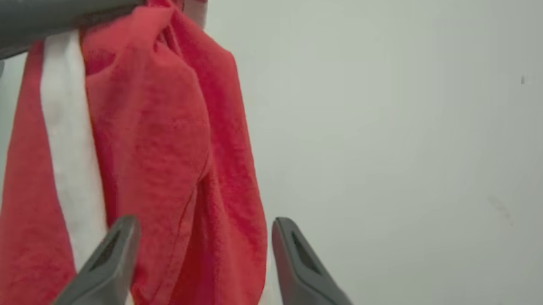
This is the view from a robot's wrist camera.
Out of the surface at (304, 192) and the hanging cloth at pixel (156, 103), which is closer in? The hanging cloth at pixel (156, 103).
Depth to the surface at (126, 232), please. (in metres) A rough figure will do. About 0.09 metres.
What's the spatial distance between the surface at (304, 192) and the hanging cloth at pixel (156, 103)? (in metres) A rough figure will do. About 0.48 metres.
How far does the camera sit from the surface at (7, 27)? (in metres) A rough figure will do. About 0.12 metres.
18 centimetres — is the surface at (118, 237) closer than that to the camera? Yes.
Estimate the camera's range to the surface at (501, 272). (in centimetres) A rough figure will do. About 51 centimetres.
